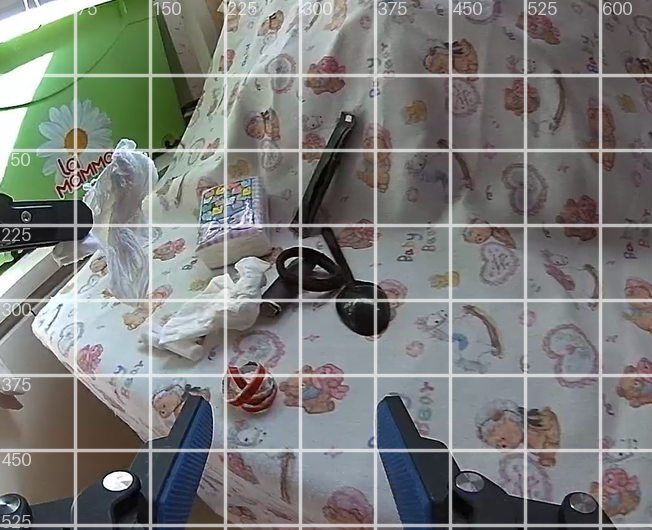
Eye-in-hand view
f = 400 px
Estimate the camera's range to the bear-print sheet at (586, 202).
The z-distance from the camera to the bear-print sheet at (586, 202) is 8.7 in.
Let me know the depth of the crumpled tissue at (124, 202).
The depth at the crumpled tissue at (124, 202) is 6.9 in.
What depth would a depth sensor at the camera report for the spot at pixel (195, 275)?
Seen from the camera, the spot at pixel (195, 275) lies at a depth of 11.6 in.
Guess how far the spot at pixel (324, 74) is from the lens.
The spot at pixel (324, 74) sits 11.1 in from the camera.
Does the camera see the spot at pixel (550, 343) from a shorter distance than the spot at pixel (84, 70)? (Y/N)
Y.
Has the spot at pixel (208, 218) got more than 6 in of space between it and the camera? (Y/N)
Y.
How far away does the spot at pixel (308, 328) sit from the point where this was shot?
From where the picture was taken, the spot at pixel (308, 328) is about 8.8 in away.
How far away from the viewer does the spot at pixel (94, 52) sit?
The spot at pixel (94, 52) lies at roughly 15.8 in from the camera.
